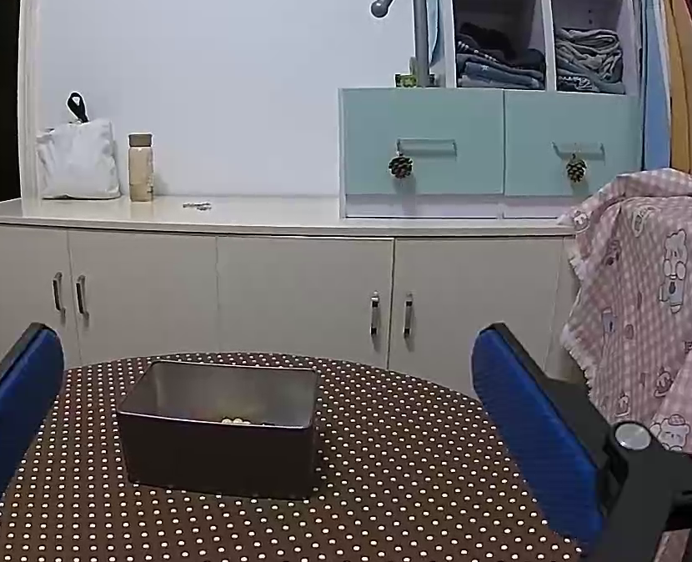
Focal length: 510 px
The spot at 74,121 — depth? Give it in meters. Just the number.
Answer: 1.432
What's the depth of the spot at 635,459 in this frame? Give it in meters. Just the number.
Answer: 0.077
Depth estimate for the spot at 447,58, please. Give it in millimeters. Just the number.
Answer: 1054
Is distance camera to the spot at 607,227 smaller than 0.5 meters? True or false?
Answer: false
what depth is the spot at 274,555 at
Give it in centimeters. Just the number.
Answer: 30.3
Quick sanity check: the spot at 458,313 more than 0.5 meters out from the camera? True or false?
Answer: true
